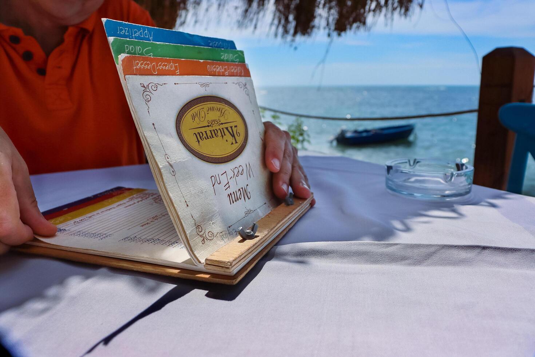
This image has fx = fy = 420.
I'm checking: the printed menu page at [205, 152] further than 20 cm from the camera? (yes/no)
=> yes
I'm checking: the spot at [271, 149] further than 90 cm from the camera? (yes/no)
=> no
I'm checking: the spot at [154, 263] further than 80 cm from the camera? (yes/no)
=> no
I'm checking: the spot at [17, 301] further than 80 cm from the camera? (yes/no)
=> no
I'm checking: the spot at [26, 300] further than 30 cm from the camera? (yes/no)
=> yes
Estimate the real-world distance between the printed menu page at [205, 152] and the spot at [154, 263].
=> approx. 12 cm
